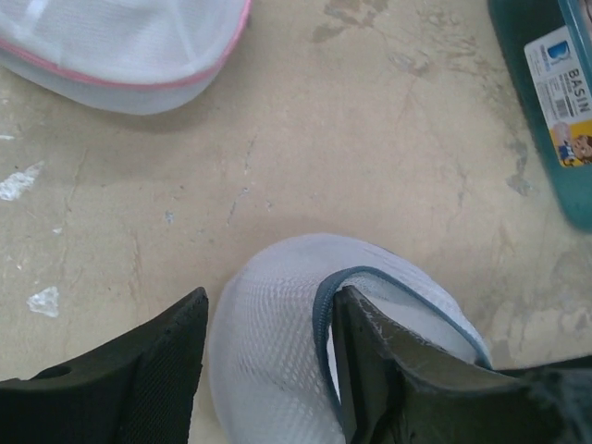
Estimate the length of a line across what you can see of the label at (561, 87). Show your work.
Real size: about 12.3 cm
Edge pixels: (544, 36), (587, 164)
Size in the image = sqrt((587 - 544)^2 + (164 - 36)^2) = 135 px
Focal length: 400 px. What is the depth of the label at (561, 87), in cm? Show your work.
Depth = focal length * real size / size in the image = 400 * 12.3 / 135 = 36.4 cm
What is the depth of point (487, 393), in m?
0.042
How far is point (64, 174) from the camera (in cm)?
23.6
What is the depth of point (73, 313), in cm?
23.3
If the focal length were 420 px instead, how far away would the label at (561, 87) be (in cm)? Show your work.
Depth = focal length * real size / size in the image = 420 * 12.3 / 135 = 38.3 cm
